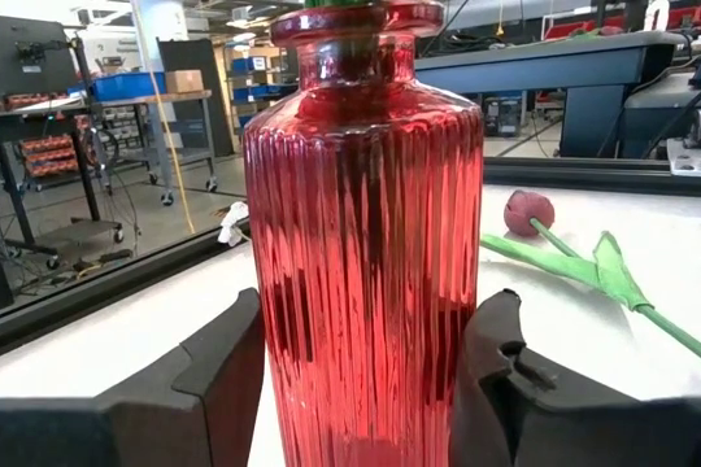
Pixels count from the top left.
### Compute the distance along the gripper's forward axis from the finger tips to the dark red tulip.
about 19.1 cm

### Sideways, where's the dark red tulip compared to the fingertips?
15.1 cm right

